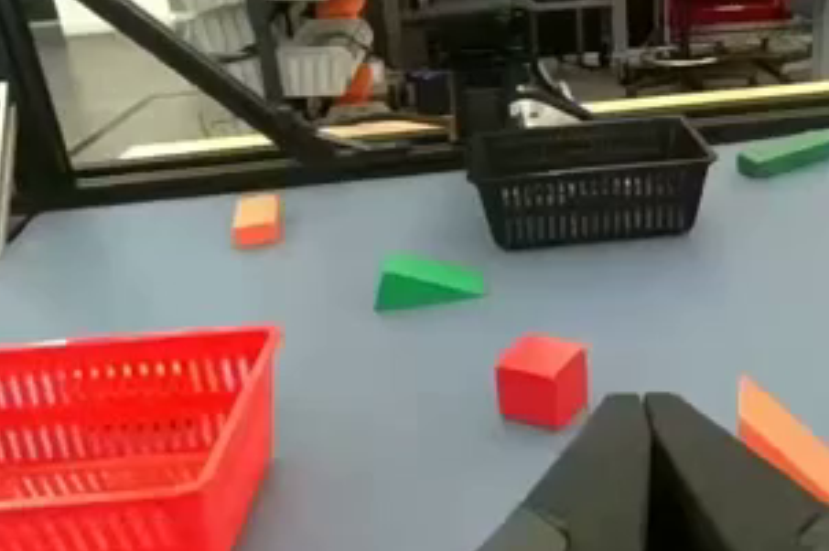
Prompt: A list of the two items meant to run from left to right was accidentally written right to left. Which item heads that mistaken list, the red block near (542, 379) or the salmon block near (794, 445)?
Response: the salmon block

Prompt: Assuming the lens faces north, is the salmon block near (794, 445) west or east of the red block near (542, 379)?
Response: east

